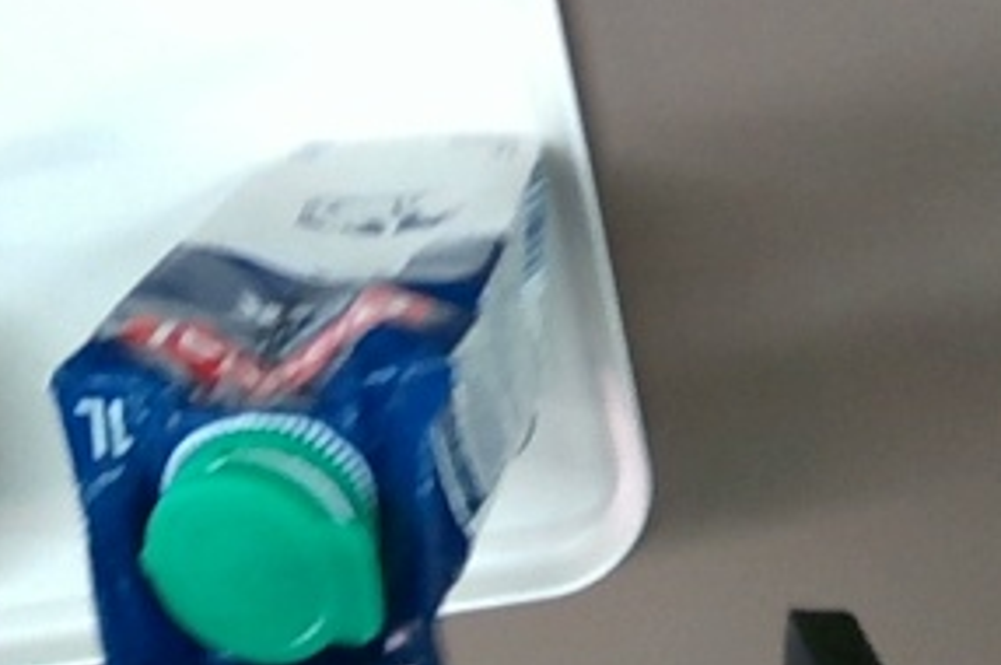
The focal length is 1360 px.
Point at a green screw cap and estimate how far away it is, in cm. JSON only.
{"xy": [260, 540], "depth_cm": 19.3}
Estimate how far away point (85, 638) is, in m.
0.413
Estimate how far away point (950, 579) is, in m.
0.386
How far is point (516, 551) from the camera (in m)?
0.381
